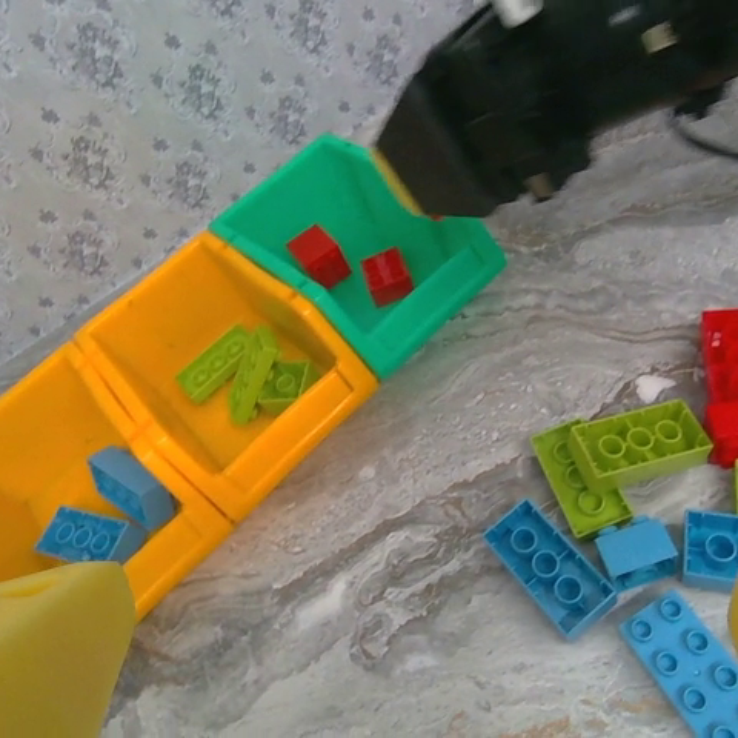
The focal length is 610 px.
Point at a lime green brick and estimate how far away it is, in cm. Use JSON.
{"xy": [652, 442], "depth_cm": 30.9}
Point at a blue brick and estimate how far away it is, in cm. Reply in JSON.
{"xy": [554, 572], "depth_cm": 29.0}
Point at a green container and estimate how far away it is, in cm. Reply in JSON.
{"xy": [331, 188], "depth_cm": 48.4}
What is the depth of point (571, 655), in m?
0.29
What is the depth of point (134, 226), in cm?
57.1
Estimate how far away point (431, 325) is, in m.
0.39
